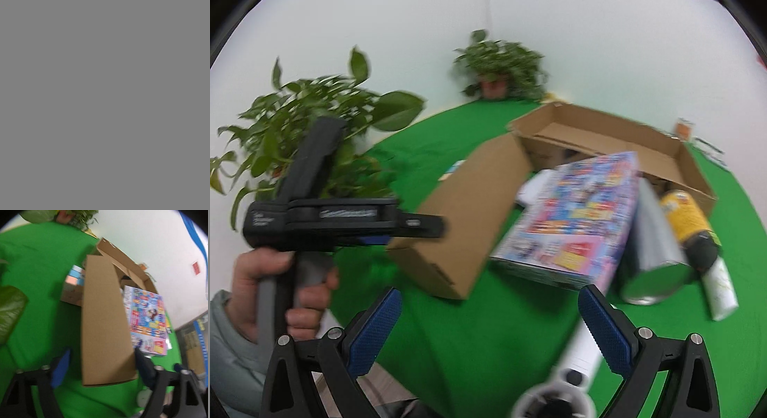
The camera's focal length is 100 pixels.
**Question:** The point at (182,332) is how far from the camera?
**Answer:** 192 centimetres

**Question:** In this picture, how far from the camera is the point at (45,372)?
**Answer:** 6 centimetres

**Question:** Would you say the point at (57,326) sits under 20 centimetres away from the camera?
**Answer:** yes

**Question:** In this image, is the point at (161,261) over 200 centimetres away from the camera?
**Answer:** no

